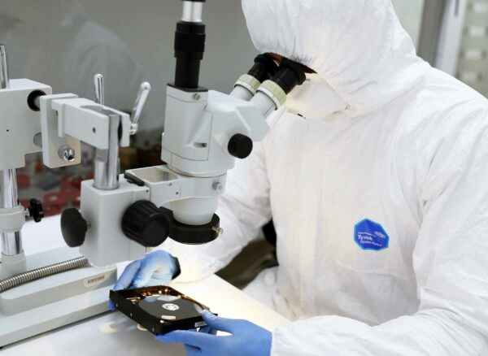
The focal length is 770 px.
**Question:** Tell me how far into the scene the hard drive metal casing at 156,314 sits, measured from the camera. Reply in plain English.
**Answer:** Depth: 44.9 in.

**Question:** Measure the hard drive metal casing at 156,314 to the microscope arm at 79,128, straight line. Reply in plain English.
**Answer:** Straight line: 12.6 in.

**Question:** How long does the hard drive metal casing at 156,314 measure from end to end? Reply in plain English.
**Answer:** That's around 5.9 in.

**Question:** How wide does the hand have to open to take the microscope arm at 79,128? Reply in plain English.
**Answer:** Approximately 4.5 in.

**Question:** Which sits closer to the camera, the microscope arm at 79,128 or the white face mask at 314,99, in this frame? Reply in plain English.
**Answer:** The microscope arm is in front.

